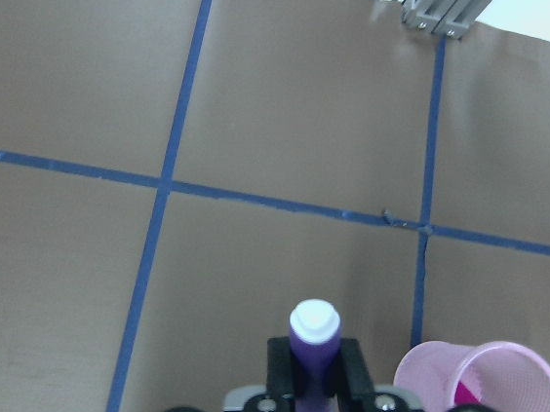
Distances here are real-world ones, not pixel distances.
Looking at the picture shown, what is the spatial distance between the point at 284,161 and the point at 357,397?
1.183 feet

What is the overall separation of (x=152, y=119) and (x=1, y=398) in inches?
10.82

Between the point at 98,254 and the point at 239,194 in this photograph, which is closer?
the point at 98,254

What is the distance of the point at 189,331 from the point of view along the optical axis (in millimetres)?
391

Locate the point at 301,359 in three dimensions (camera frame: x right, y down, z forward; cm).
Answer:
(0.8, 4.7, 13.9)

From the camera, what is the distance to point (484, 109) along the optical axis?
52.1 cm

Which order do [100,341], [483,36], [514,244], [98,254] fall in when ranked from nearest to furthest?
[100,341] → [98,254] → [514,244] → [483,36]

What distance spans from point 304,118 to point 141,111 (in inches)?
6.62

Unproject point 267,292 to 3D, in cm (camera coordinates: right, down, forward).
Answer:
(-0.7, 7.9, 41.3)

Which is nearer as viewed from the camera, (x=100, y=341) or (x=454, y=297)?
(x=100, y=341)

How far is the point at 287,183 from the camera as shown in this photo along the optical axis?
454 mm

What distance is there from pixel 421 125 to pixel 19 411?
1.522 ft

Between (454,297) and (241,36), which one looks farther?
(241,36)

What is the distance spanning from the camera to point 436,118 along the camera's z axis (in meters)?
0.505

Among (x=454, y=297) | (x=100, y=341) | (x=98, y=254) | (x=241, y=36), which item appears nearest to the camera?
(x=100, y=341)

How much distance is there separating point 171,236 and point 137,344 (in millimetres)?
98

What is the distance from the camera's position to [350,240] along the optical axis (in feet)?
1.453

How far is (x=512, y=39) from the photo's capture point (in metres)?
0.562

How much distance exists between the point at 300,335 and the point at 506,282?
387 millimetres

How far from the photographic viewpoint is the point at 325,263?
43.1 centimetres

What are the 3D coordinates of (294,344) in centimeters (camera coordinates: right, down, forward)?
(0.6, 4.3, 14.0)

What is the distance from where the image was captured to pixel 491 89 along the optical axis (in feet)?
1.742

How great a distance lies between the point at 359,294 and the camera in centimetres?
42.5
